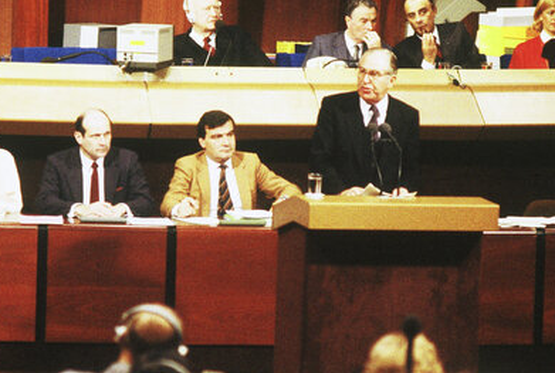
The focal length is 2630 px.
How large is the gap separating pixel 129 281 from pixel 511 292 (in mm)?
1527

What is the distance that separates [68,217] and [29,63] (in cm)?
212

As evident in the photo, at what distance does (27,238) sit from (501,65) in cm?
611

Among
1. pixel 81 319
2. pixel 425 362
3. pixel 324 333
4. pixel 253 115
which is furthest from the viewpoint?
pixel 253 115

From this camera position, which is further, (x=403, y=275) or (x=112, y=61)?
(x=112, y=61)

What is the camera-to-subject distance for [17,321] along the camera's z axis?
9.75 m

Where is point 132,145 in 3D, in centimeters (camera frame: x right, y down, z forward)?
(-68, -19, 1231)

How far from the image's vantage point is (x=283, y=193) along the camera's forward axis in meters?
11.1

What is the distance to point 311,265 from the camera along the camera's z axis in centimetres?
754

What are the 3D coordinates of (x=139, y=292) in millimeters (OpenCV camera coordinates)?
(-515, 398, 9845)

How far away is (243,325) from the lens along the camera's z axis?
9.96 metres

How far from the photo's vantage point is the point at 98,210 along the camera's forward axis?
1022 centimetres

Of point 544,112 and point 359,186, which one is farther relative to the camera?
point 544,112

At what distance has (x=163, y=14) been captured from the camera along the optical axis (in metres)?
17.1

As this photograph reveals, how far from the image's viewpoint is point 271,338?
999 cm

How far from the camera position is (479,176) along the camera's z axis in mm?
13164

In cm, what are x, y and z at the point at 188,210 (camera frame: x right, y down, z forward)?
(-36, 10, 1050)

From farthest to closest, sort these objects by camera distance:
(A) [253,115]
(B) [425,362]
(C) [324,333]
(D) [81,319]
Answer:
1. (A) [253,115]
2. (D) [81,319]
3. (C) [324,333]
4. (B) [425,362]

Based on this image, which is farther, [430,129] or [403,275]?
[430,129]

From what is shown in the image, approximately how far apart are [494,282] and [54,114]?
242 cm

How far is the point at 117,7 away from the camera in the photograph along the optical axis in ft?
57.5

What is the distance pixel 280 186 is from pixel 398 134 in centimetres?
86

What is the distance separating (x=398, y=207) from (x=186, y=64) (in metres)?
5.43
